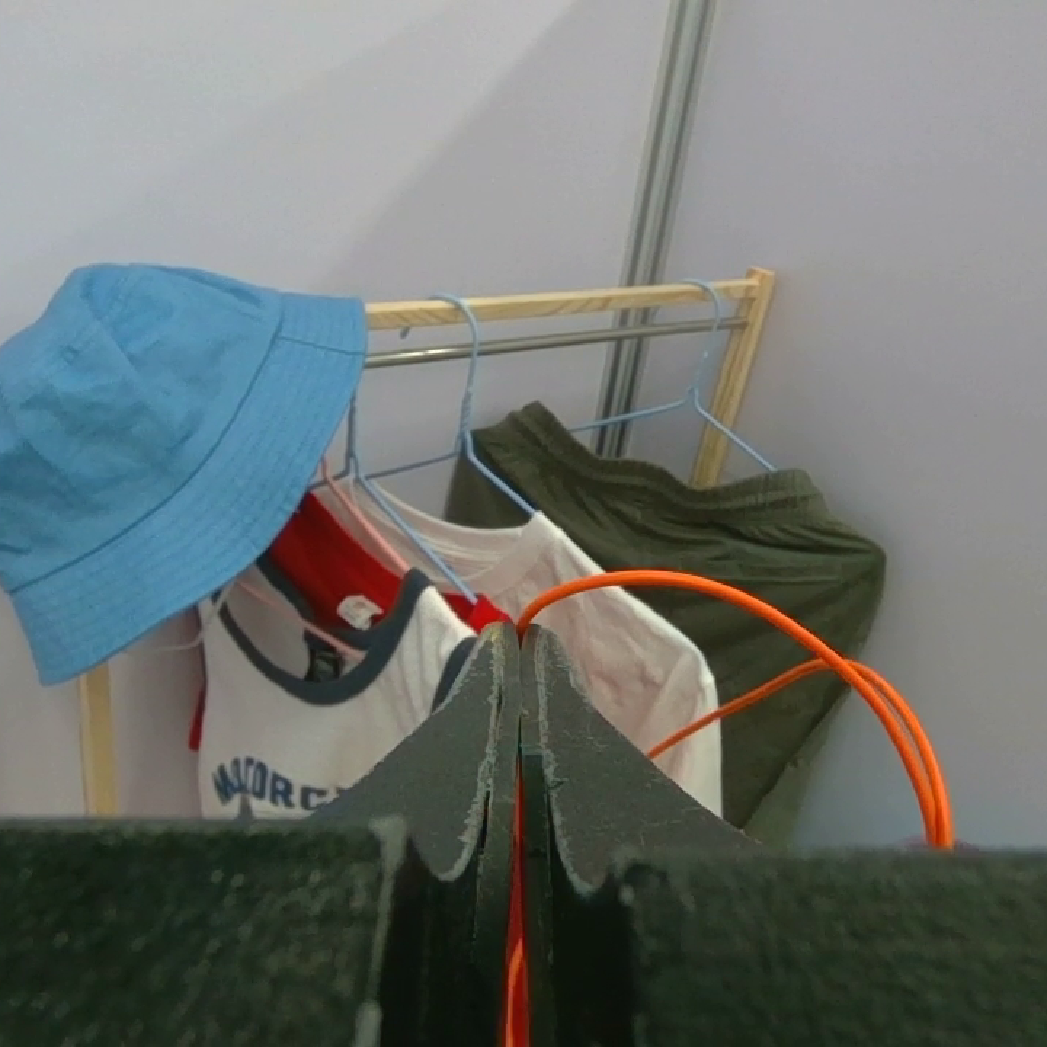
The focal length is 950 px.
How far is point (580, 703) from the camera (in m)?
0.107
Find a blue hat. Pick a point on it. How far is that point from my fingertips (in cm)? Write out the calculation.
Where the fingertips would meet: at (521, 653), depth: about 14.9 cm
Blue hat: at (135, 426), depth: about 46.1 cm
Forward = object depth - fingertip depth = 46.1 - 14.9 = 31.2 cm
Right of the fingertips: about -19.1 cm
Down from the fingertips: about -7.1 cm
Straight-line distance = sqrt(forward^2 + right^2 + down^2) = sqrt(31.2^2 + (-19.1)^2 + (-7.1)^2) = 37.3 cm
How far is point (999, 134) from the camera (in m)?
0.691
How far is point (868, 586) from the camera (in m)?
0.826
